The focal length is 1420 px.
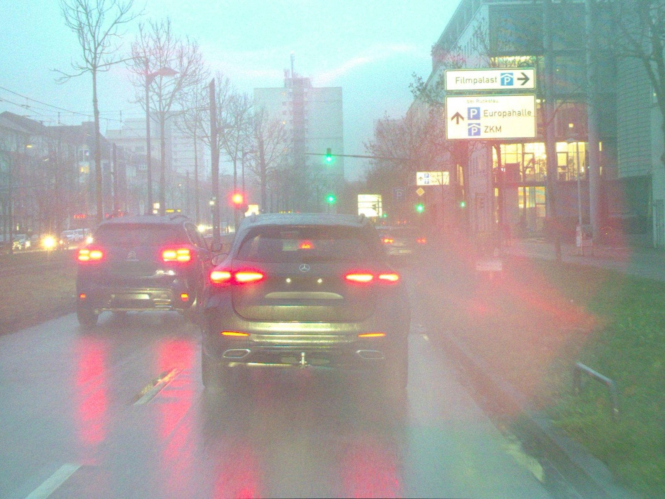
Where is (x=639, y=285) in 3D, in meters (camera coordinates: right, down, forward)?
(5.86, 0.68, 27.18)

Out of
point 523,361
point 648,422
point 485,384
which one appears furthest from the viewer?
point 523,361

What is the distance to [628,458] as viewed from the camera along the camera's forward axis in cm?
830

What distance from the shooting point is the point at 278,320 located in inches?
465

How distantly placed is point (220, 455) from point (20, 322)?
933cm

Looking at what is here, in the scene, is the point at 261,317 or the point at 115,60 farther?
the point at 115,60

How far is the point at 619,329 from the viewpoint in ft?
56.3

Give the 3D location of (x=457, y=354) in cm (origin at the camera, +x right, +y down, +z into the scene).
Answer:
(103, 86, 1170)

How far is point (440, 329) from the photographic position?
39.4ft

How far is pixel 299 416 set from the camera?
464 inches

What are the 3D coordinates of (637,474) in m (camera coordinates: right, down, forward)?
(1.62, 1.19, 7.56)

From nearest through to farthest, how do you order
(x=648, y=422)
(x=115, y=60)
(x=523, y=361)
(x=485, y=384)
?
(x=648, y=422) → (x=485, y=384) → (x=523, y=361) → (x=115, y=60)

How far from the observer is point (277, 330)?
1186cm

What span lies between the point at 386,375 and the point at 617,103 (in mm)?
20241

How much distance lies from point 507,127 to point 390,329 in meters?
19.8

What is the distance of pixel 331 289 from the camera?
1185 centimetres

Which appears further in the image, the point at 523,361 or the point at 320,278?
the point at 523,361

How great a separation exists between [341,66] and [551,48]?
460cm

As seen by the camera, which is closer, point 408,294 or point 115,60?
point 408,294

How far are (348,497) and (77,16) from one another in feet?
86.3

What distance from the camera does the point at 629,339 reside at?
15885mm

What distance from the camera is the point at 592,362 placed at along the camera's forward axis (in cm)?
1342

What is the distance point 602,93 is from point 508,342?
52.2 feet
